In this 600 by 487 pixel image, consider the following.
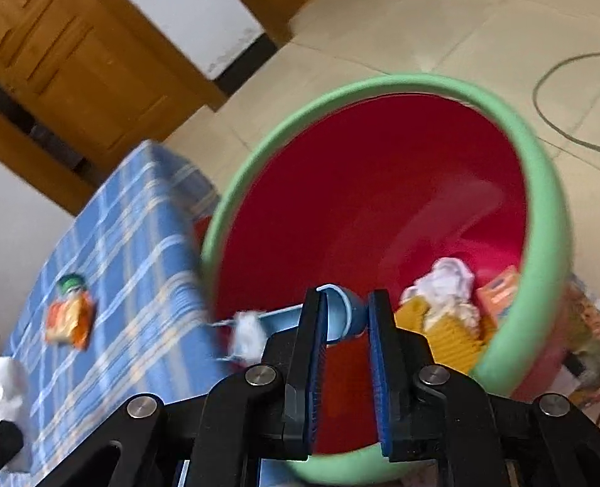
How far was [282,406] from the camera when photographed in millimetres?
77

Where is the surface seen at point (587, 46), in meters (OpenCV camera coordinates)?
(0.730, -0.494, 0.697)

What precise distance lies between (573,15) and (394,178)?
1018 mm

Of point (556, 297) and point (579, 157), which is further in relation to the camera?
point (579, 157)

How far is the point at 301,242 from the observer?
0.34m

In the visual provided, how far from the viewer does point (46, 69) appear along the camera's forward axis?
5.241ft

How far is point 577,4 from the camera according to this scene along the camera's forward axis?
30.02 inches

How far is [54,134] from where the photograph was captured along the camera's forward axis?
2.04 metres

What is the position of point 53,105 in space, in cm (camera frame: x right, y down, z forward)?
(-141.0, -70.9, 175.8)

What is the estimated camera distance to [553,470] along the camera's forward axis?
0.05 m

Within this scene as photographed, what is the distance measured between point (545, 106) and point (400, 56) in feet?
1.88

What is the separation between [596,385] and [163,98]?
210.5cm

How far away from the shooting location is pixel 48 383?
0.32 metres

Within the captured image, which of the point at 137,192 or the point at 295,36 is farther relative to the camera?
the point at 295,36

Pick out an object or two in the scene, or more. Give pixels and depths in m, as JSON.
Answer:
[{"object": "bin", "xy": [452, 304], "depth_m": 0.342}, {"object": "light blue toothbrush", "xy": [338, 317], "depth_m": 0.140}]

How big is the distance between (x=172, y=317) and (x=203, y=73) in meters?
1.72

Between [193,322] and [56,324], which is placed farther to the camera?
[56,324]

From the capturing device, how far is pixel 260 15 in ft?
5.31
